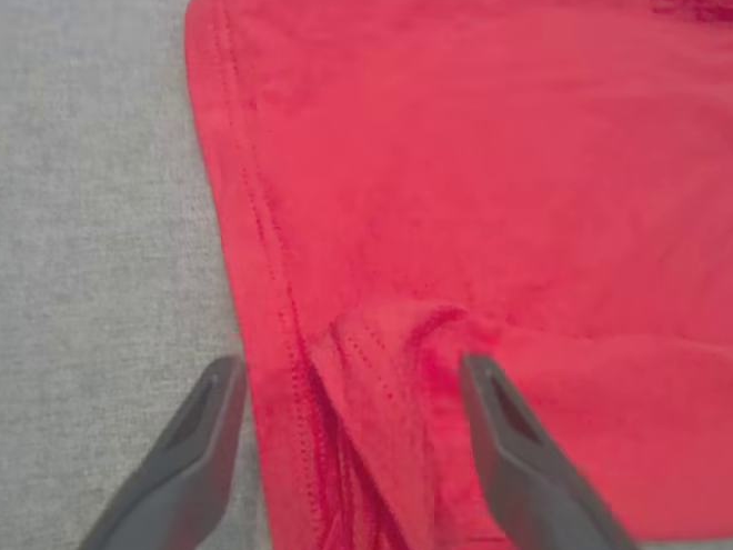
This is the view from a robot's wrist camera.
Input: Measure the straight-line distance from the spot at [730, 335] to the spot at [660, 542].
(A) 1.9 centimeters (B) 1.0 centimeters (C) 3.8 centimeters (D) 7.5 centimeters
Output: D
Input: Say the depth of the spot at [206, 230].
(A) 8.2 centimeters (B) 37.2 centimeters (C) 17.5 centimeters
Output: C
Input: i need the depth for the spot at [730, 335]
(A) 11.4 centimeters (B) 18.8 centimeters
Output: B
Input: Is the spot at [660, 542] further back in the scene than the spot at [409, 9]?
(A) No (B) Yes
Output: A
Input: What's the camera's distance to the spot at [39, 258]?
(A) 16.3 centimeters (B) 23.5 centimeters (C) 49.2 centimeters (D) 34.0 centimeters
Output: A
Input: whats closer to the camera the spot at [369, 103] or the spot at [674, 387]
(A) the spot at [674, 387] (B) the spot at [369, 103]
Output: A
